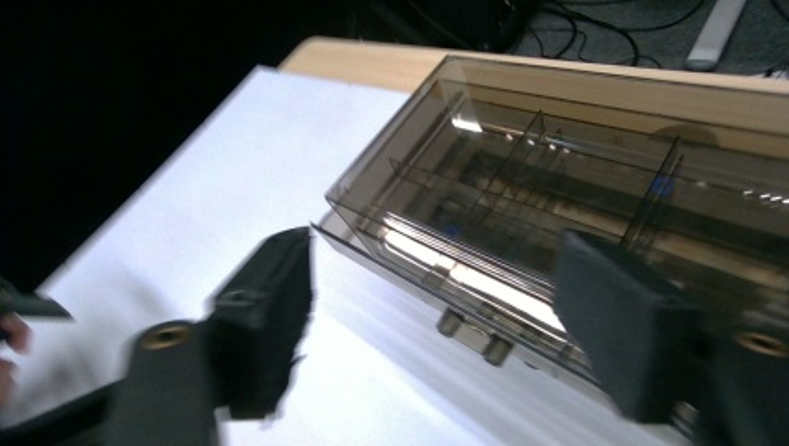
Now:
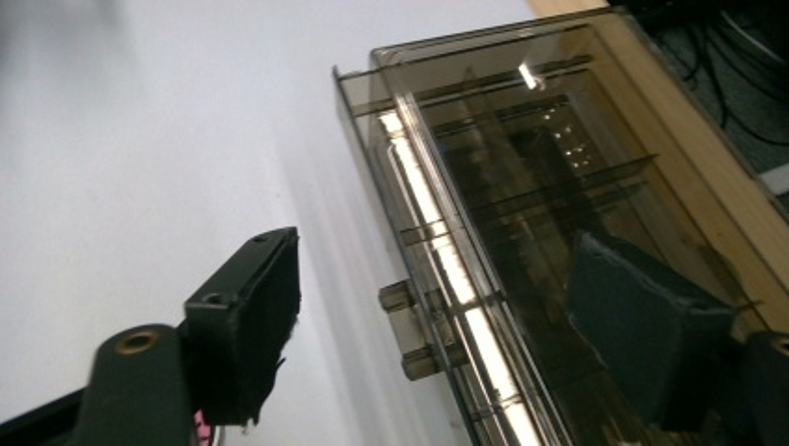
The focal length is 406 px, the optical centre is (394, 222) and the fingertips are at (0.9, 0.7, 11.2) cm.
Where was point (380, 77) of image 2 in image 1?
[342, 206]
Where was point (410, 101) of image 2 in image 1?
[372, 206]
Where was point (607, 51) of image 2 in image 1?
[464, 84]
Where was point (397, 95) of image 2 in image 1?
[361, 209]
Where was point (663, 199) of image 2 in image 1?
[577, 130]
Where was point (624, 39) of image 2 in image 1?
[467, 71]
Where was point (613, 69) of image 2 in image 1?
[479, 90]
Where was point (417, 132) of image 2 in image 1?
[396, 222]
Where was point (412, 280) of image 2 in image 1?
[454, 305]
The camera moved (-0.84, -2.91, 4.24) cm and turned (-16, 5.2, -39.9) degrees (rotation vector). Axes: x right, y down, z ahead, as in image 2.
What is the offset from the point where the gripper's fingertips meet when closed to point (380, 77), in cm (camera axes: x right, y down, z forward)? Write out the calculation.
Match in image 1: (342, 206)
Lens distortion: small
Corrected for the turn = (342, 206) rotated by (16, -5.2, 39.9) degrees = (367, 51)
Disparity in y = 51 - 77 = -26 px
Pixels from centre = 51 - 222 = -171 px
Depth = (focal length × move down - pixels from centre × move ahead) / disparity = (406 × (-2.91) - (-171) × 4.24) / (-26) = (-1181.46 - (-725.04)) / (-26) = -456.42 / (-26) = 17.6 cm
Right of the camera = (x - centre x) × depth / focal length = (380 - 394) × 17.6 / 406 = -0.6 cm
Down from the camera = (y - centre y) × depth / focal length = (77 - 222) × 17.6 / 406 = -6.3 cm
Offset = (right, down, depth) - fingertips = (-0.6, -6.3, 17.6) - (0.9, 0.7, 11.2) = (-1.5, -7.0, 6.4) cm
Between the fingers? no
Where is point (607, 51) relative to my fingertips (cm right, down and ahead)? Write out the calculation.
Match in image 1: (464, 84)
Lens distortion: small
Corrected for the turn = (464, 84) rotated by (16, -5.2, 39.9) degrees = (555, 33)
Disparity in x = 555 - 607 = -52 px
Pixels from centre = 555 - 394 = 161 px
Depth = (focal length × move right - pixels from centre × move ahead) / disparity = (406 × (-0.84) - 161 × 4.24) / (-52) = (-341.04 - 682.64) / (-52) = -1023.68 / (-52) = 19.7 cm
Right of the camera ≈ 10.5 cm
Down from the camera ≈ -8.4 cm
Offset = (right, down, depth) - fingertips = (10.5, -8.4, 19.7) - (0.9, 0.7, 11.2) = (9.6, -9.1, 8.5) cm
Between the fingers? no
